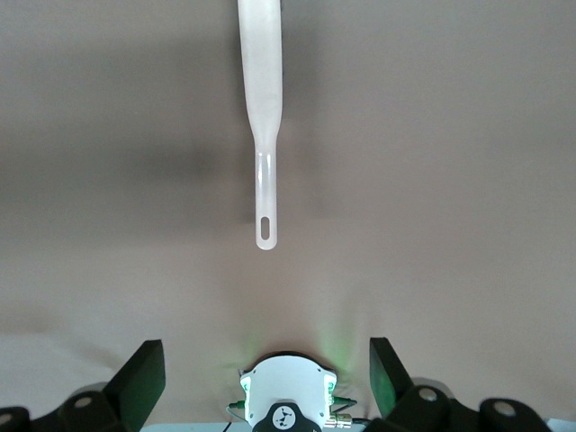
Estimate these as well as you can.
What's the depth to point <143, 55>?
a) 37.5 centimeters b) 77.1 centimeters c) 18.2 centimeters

a

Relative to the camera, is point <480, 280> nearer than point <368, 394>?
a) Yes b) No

a

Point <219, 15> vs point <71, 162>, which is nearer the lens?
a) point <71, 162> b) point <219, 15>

b

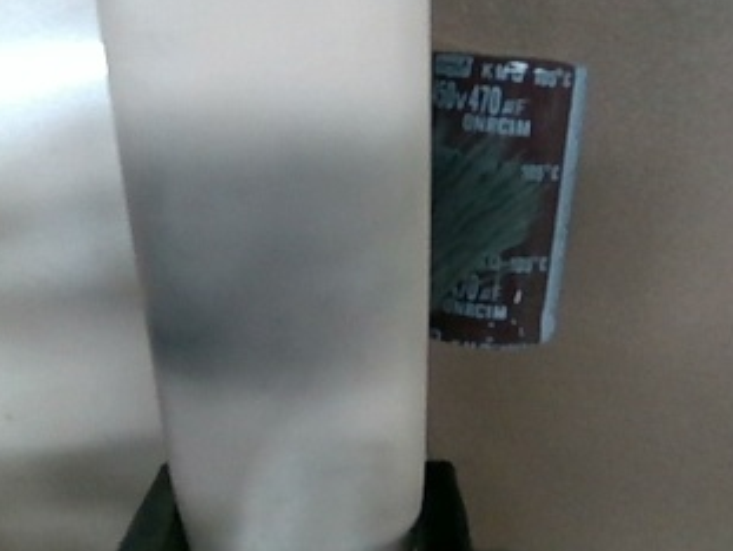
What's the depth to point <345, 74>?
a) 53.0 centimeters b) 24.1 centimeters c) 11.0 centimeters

c

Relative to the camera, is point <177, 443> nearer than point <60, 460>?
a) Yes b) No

a

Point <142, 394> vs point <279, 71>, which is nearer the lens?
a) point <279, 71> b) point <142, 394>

a

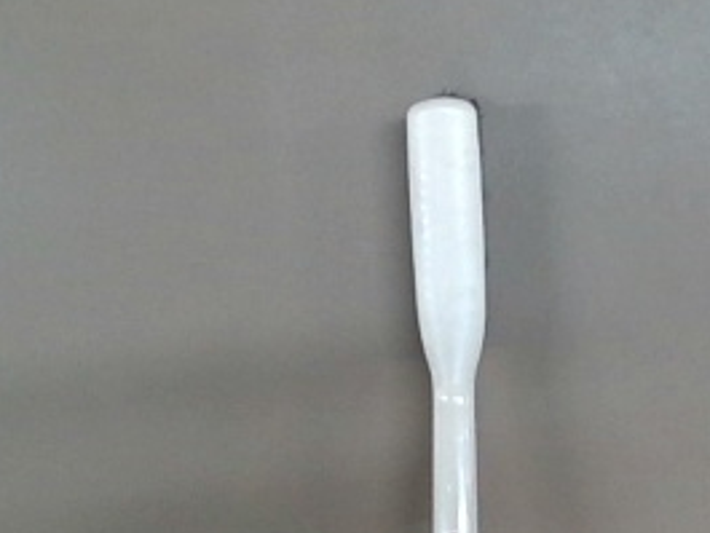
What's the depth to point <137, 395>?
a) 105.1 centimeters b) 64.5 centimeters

b

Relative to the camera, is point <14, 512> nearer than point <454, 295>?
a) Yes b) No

b

